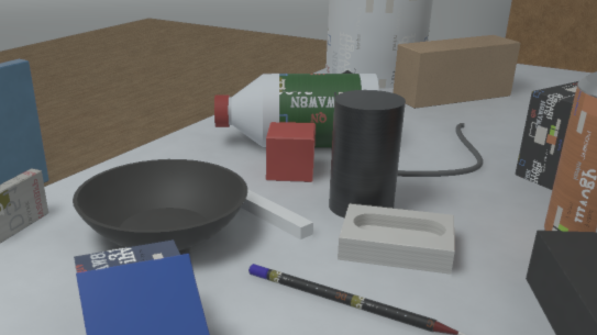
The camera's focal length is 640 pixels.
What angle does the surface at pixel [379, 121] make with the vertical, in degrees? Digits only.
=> 0
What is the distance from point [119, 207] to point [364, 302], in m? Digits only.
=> 0.203
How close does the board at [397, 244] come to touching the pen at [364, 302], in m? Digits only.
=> 0.041
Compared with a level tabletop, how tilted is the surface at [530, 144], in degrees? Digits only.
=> 90
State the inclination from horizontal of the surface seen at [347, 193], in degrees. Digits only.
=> 90
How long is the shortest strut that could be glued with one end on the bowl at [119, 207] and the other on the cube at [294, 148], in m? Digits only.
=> 0.057
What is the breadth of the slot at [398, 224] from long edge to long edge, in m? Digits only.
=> 0.026
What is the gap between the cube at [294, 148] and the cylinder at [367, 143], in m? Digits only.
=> 0.032
